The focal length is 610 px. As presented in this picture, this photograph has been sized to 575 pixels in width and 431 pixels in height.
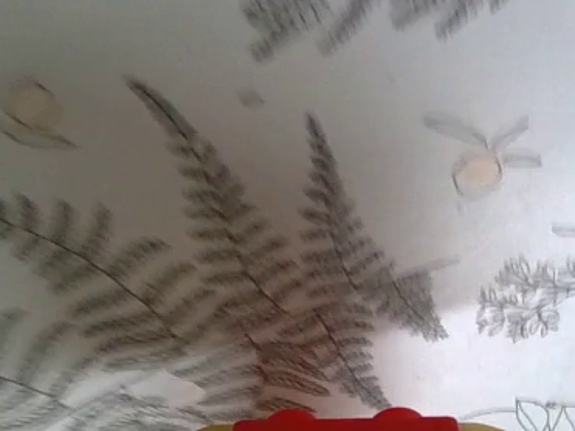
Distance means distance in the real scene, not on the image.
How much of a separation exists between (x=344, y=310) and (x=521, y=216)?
0.037 m

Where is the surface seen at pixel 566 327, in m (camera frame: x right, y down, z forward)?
(0.056, 0.022, 0.116)

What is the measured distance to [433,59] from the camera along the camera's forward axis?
97mm

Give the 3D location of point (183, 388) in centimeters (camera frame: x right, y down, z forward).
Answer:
(-1.9, 3.3, 11.5)

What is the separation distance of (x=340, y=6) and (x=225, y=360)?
0.066 m

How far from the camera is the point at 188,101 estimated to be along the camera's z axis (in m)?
0.097

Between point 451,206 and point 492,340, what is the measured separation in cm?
3.0

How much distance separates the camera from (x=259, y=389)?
116 mm

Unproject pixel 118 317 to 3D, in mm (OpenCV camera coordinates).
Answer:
(-30, 18, 109)

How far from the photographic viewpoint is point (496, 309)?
0.371 ft

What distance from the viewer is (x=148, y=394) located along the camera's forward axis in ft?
0.378

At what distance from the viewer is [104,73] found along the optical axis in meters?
0.095

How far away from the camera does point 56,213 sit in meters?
0.102

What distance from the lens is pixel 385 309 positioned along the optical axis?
11.2 centimetres

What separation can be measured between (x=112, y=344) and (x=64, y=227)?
2.4 centimetres

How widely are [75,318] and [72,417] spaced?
0.021 metres

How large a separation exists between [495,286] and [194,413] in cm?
6.3

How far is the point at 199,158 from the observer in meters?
0.100
